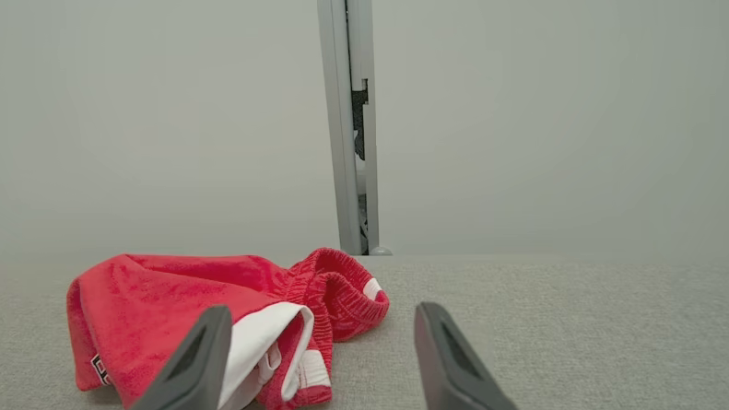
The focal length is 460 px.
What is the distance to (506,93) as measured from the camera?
2.122 feet

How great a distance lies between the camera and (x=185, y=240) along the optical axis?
744 millimetres

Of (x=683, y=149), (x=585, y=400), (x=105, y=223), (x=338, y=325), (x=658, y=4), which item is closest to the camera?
(x=585, y=400)

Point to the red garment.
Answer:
(323, 310)

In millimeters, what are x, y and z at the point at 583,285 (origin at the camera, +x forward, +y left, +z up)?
(382, -175, -65)

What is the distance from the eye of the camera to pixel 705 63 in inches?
24.34

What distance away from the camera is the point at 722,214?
2.255 ft

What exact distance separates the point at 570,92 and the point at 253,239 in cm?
50.5

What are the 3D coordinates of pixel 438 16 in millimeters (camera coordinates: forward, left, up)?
(618, -92, 242)

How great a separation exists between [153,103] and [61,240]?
32.0 cm

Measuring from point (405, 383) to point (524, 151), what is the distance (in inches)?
19.23

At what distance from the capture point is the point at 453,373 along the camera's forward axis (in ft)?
0.272

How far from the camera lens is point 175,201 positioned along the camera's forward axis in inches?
28.29

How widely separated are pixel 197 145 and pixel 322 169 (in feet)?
0.639

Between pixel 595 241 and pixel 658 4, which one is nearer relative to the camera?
pixel 658 4

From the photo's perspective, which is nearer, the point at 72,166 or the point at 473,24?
the point at 473,24

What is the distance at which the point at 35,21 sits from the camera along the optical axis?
62.4cm

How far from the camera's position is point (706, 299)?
362mm
